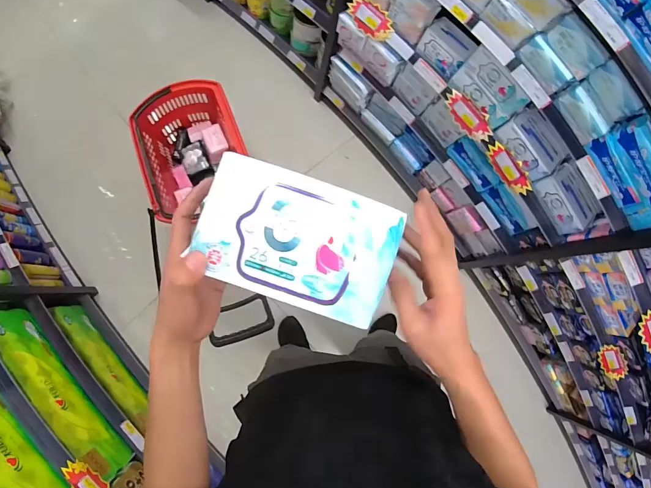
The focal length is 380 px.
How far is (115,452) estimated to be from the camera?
2.435ft

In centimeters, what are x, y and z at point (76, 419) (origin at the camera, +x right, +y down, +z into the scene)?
(-61.6, 42.2, 71.1)

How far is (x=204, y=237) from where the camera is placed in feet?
0.938

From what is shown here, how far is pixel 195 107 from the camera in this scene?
4.042 ft

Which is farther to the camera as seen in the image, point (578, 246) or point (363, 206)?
point (578, 246)

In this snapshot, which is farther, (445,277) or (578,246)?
(578,246)

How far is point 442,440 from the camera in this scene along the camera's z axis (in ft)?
1.119

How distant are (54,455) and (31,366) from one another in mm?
275

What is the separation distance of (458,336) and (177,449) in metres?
0.294

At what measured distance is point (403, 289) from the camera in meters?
0.334

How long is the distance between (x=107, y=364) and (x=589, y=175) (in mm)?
1433

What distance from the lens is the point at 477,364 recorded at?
34.2 cm

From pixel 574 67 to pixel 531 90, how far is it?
0.408 ft

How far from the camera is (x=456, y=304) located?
0.313 meters

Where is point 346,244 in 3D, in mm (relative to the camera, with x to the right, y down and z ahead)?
(16, 0, 294)

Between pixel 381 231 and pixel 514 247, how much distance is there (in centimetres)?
98.1

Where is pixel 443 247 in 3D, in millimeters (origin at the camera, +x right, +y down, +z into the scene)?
(103, 2, 320)

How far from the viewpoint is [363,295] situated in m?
0.297

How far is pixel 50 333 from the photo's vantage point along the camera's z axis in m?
0.884

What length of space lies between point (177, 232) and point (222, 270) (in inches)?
3.10
